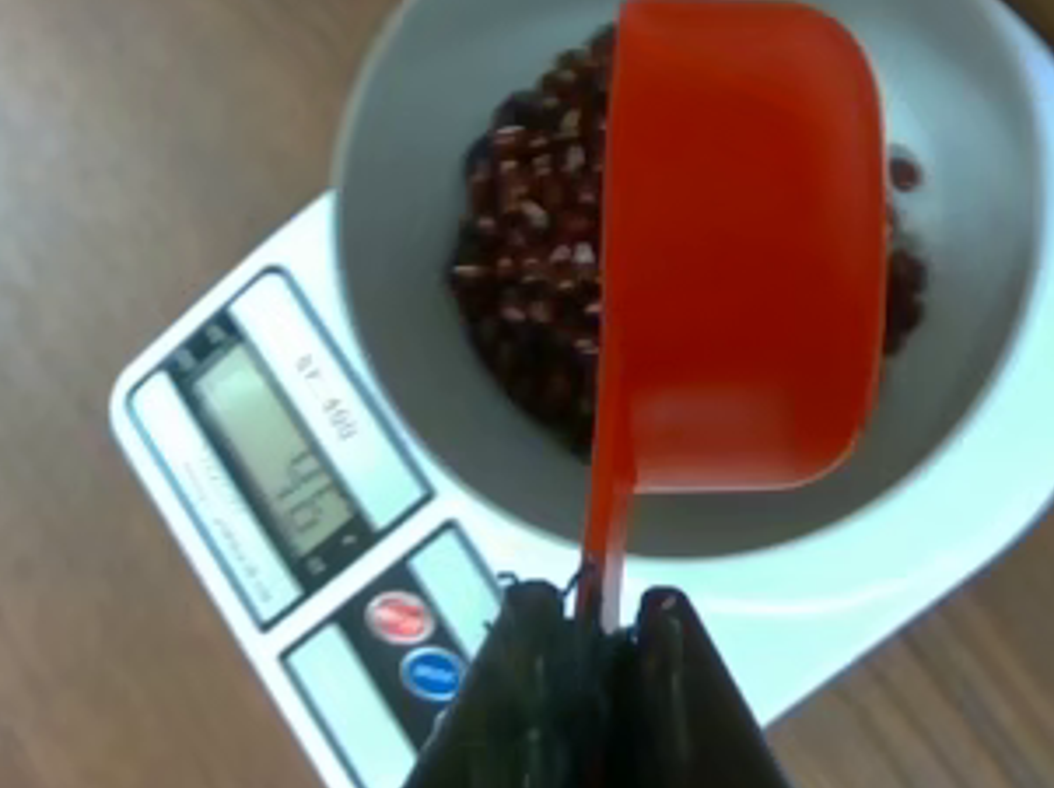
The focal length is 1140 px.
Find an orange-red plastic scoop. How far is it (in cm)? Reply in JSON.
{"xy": [740, 348], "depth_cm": 10.0}
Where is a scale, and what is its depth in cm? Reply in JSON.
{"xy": [358, 558], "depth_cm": 25.8}
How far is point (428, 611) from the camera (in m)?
0.252
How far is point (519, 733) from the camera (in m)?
0.067
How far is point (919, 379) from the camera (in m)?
0.204
